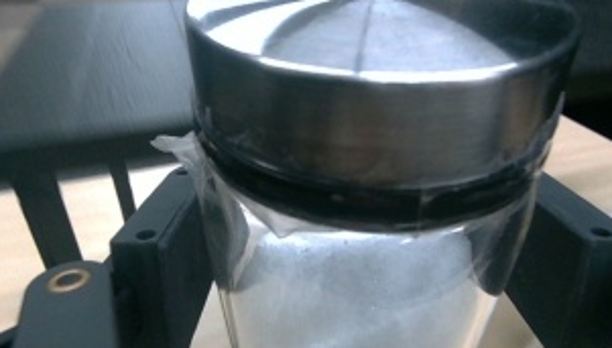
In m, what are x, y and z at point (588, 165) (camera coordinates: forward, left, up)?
(0.541, -0.353, 0.010)

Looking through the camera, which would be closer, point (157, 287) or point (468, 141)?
point (468, 141)

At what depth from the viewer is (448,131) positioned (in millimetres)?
48

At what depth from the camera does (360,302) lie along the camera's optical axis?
0.202ft

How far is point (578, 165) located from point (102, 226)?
0.550m

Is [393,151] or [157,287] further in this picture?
[157,287]

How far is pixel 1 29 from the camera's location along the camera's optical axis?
4.307 feet

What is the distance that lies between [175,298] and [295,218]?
0.101 ft

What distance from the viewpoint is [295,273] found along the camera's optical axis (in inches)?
2.44

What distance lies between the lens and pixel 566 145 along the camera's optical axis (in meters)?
0.582

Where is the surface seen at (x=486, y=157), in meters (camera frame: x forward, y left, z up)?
(0.052, -0.021, 0.002)

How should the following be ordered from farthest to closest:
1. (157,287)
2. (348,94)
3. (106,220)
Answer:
(106,220), (157,287), (348,94)

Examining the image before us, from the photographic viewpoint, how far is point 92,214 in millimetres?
445

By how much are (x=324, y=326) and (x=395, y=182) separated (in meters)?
0.027

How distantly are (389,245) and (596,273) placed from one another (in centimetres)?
3.8

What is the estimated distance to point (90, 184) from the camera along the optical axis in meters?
0.484

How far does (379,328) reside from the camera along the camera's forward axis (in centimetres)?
6.4
